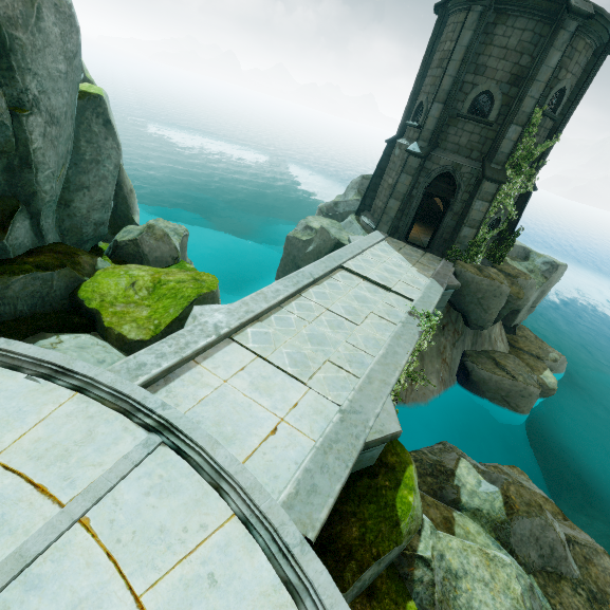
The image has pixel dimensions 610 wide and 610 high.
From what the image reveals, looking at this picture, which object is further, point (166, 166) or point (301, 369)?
point (166, 166)

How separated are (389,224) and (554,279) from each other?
1243 centimetres

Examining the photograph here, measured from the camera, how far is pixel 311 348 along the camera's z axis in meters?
7.81

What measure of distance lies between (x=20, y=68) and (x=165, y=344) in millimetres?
5602

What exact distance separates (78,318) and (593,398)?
3816 cm

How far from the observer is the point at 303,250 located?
18.4 meters

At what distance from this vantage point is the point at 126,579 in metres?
3.52

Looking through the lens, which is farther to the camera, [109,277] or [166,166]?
[166,166]

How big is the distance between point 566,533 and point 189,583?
11.6m

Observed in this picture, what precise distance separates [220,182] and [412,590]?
254 ft

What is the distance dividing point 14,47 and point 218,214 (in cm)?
3640

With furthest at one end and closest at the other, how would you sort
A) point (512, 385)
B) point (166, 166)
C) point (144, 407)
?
1. point (166, 166)
2. point (512, 385)
3. point (144, 407)

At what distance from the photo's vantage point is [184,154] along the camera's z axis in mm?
78967

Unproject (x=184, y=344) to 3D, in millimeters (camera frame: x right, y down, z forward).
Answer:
(-2338, 767, 6564)

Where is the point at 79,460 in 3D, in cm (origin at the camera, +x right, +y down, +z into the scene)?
(-296, 205, 442)

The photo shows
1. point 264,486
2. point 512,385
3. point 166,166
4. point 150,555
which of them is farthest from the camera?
point 166,166

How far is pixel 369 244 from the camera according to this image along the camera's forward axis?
48.4ft

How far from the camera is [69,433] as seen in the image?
4.68 m

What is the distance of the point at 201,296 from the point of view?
336 inches

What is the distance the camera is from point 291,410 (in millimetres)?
6136

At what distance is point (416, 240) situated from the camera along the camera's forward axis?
1798 cm

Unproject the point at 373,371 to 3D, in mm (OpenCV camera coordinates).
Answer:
(1500, 1463, 7341)

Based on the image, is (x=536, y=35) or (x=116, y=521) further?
(x=536, y=35)
